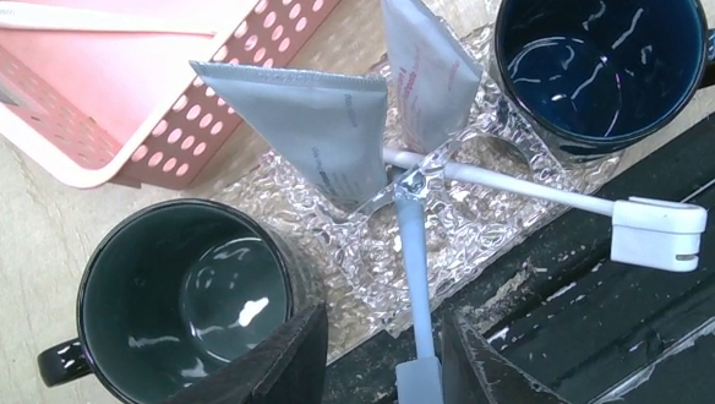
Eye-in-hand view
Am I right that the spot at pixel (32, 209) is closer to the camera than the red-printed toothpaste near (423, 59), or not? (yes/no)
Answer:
no
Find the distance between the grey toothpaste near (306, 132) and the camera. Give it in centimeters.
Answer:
16.8 centimeters
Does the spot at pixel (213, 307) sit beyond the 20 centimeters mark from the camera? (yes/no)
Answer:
yes
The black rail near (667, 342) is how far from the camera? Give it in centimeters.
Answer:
26.9 centimeters
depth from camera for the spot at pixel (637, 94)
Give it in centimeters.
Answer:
25.4 centimeters
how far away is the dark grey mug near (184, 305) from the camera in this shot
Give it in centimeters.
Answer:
29.7 centimeters
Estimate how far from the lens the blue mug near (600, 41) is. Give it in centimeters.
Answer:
26.6 centimeters
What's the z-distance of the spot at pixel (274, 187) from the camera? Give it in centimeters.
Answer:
31.6 centimeters
